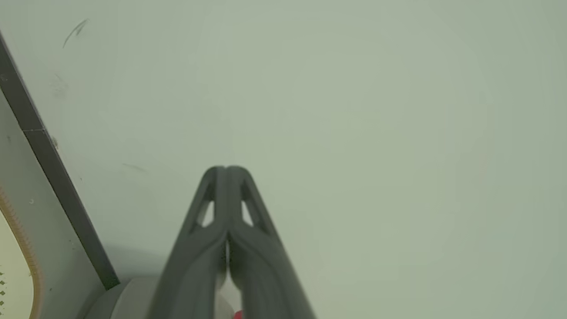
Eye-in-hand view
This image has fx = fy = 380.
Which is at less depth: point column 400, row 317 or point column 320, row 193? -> Point column 320, row 193
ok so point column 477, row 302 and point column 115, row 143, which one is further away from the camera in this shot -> Point column 477, row 302
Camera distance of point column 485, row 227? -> 708 mm
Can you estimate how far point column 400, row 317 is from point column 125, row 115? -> 701 mm
